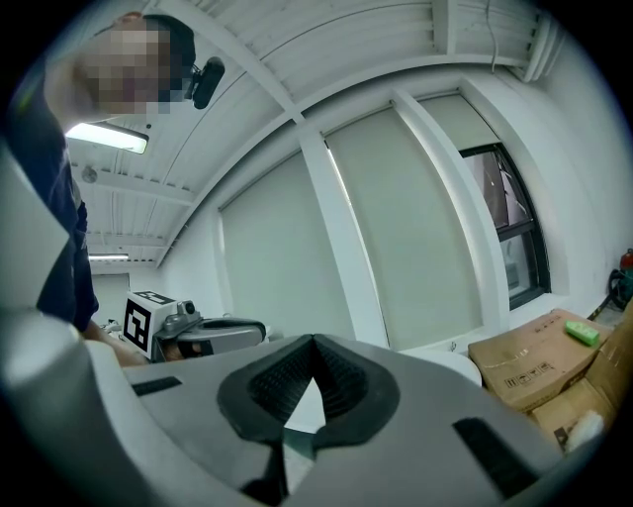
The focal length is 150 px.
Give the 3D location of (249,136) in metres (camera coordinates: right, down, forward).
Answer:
(-0.698, -1.263, 1.222)

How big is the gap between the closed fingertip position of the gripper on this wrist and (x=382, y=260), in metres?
1.038

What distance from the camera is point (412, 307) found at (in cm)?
92.1

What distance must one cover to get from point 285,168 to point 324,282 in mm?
1242

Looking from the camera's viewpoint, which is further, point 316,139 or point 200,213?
point 200,213

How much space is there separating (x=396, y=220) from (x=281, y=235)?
101.0 cm

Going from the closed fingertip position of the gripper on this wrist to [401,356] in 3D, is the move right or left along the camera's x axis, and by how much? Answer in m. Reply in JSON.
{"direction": "right", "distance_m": 0.051}

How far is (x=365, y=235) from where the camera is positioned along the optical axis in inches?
42.70

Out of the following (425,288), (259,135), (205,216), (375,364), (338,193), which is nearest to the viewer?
(375,364)

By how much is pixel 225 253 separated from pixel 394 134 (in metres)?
2.281

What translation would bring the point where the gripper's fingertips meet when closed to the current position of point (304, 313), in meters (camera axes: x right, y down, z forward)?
(-0.109, 0.438, 1.180)

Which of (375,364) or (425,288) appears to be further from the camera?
(425,288)

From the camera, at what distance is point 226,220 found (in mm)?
1832

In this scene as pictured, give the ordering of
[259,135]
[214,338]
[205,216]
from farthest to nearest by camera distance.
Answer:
[205,216] → [259,135] → [214,338]

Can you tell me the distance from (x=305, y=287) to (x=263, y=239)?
0.683 metres

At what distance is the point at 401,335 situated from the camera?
0.940 meters

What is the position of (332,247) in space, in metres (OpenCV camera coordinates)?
(0.113, -0.080, 1.075)

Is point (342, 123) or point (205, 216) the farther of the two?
point (205, 216)

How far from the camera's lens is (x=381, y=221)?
1.040 metres

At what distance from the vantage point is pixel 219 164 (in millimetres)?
1448

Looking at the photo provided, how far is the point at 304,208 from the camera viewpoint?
1.324m

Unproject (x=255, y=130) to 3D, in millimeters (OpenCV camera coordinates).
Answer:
(-625, -1301, 1188)

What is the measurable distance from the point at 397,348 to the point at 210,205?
269.4 cm

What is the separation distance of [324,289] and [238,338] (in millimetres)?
1088

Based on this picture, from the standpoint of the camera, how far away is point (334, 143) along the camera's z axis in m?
1.214

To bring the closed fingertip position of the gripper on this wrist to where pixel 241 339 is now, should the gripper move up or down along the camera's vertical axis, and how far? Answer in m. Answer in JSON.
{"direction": "down", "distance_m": 0.040}

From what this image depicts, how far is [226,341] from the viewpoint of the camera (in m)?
0.141
